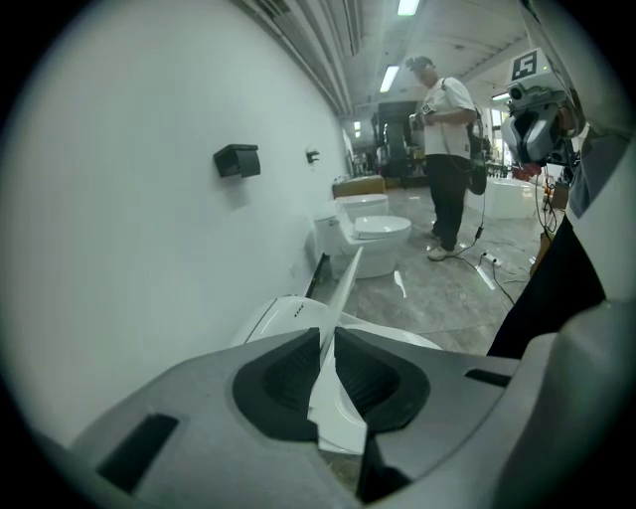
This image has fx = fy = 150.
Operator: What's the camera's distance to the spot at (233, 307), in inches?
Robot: About 21 in.
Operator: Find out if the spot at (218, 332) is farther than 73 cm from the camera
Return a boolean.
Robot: False
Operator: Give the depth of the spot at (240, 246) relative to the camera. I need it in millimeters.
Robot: About 593 mm.
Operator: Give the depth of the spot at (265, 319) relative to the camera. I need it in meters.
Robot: About 0.36 m.
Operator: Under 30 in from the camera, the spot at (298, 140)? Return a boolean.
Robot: False
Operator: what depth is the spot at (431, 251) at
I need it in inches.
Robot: About 54 in.
